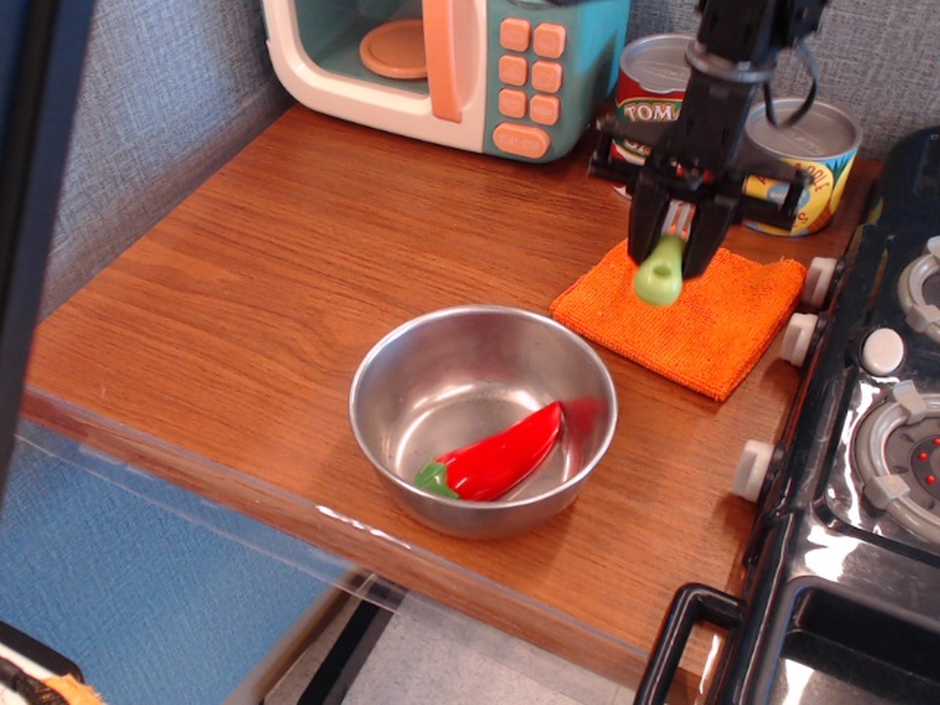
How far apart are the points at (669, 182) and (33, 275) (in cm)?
34.1
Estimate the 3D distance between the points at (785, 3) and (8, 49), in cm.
32.8
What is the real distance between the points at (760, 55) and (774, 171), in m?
0.057
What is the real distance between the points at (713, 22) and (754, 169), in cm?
7.0
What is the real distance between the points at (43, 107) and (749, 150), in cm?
35.4
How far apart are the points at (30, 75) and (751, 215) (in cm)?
35.8
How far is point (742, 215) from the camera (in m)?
0.432
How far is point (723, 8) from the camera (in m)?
0.374
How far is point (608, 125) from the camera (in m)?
0.431
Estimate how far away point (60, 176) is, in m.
0.145
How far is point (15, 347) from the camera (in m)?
0.152
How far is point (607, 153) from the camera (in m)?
0.442
